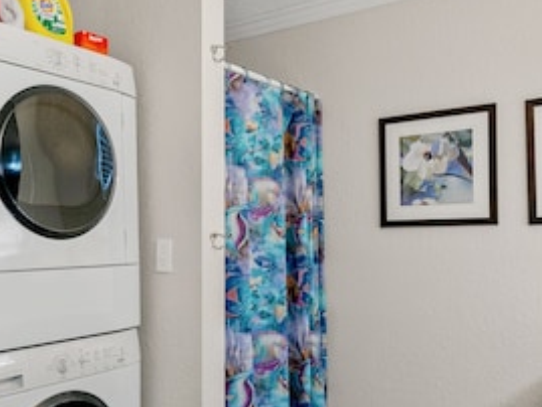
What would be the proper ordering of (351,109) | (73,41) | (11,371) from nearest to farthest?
(11,371)
(73,41)
(351,109)

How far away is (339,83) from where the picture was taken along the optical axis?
9.79 ft

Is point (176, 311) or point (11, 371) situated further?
point (176, 311)

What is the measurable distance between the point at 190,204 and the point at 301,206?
803mm

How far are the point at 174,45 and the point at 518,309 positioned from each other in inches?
66.4

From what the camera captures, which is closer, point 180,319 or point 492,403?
point 180,319

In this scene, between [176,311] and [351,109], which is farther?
[351,109]

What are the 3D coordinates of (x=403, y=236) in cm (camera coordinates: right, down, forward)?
(59, 16, 277)

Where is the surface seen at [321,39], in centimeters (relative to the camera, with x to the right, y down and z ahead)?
(23, -77, 305)

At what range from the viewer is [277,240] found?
8.41 feet

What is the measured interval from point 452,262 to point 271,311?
81 centimetres

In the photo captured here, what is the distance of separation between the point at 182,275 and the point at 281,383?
76 centimetres

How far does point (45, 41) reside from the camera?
1841mm

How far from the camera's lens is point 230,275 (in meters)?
2.35

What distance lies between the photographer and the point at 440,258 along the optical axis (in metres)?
2.68

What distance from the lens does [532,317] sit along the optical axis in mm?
2463

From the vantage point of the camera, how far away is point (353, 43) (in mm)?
2960

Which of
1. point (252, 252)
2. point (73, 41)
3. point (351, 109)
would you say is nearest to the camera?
point (73, 41)

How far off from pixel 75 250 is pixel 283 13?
177 cm

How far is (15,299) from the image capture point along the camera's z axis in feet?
5.50

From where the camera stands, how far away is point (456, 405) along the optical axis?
8.48 feet

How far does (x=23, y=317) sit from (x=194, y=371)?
631mm

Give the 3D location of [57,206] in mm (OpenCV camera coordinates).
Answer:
(-655, 12, 1816)
